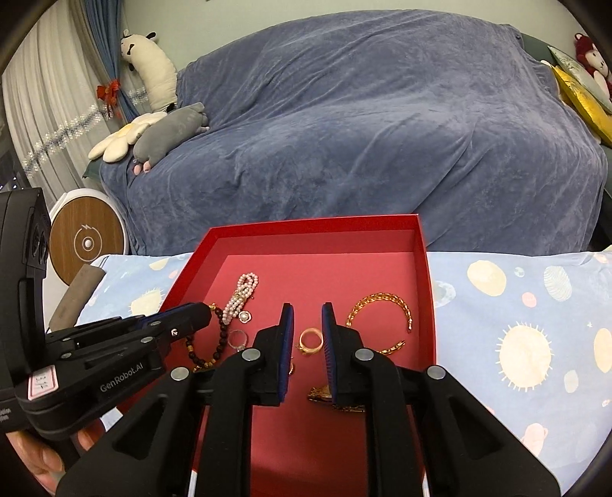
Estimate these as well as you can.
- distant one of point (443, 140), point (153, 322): point (443, 140)
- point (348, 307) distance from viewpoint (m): 0.208
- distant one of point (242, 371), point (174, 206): point (174, 206)
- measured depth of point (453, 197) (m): 0.531
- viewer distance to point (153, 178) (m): 0.810
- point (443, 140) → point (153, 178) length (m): 1.045
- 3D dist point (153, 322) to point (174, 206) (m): 0.853
